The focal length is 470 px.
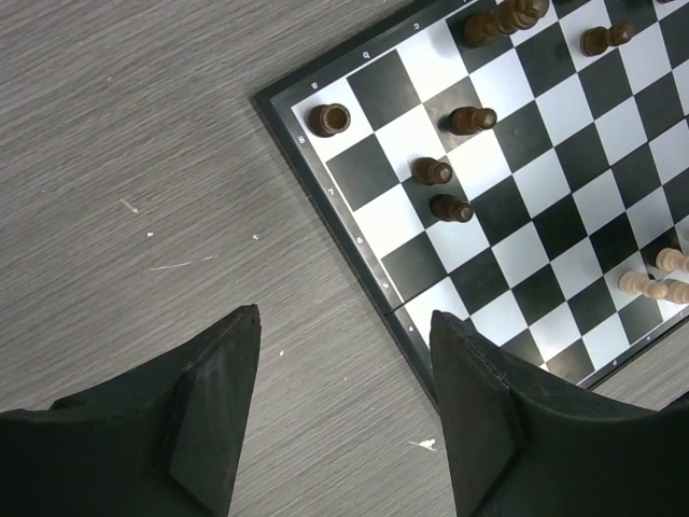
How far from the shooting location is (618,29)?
0.25 m

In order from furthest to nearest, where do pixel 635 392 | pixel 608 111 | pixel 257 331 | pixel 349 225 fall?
1. pixel 635 392
2. pixel 608 111
3. pixel 349 225
4. pixel 257 331

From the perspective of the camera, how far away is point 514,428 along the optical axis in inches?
2.83

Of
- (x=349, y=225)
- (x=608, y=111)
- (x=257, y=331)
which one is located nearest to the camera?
(x=257, y=331)

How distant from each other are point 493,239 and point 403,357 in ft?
0.31

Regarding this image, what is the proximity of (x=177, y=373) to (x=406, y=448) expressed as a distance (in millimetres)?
268

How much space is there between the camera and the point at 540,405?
0.224 ft

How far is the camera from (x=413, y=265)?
10.83 inches

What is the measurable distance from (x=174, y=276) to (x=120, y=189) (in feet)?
0.18

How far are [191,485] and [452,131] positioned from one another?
228 millimetres

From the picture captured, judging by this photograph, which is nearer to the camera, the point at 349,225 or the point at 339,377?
the point at 349,225

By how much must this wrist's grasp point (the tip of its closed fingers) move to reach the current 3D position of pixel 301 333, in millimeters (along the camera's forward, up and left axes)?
(136, -27, 25)

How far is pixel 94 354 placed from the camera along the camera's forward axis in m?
0.26

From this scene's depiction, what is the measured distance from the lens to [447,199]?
0.858 feet

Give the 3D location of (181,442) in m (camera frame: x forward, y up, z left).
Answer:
(0.081, -0.032, 0.028)

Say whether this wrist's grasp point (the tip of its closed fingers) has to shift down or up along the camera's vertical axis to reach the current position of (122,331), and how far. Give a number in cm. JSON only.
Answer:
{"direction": "down", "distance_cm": 2.2}

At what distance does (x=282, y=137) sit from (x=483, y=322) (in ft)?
0.55

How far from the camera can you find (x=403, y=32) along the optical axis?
0.801 ft

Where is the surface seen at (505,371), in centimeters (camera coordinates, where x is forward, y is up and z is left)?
(9.1, -2.2, -3.2)

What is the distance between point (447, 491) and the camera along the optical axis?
1.113 ft

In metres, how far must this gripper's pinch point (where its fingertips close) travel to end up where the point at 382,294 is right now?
0.13

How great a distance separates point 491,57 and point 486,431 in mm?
231

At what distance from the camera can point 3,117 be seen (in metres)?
0.22

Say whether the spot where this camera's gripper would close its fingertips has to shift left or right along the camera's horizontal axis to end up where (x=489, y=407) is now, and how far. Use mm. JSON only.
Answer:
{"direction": "right", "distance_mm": 28}

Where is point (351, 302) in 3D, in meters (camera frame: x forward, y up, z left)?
(0.288, -0.027, -0.004)

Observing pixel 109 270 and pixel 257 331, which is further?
pixel 109 270

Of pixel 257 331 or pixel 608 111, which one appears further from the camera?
pixel 608 111
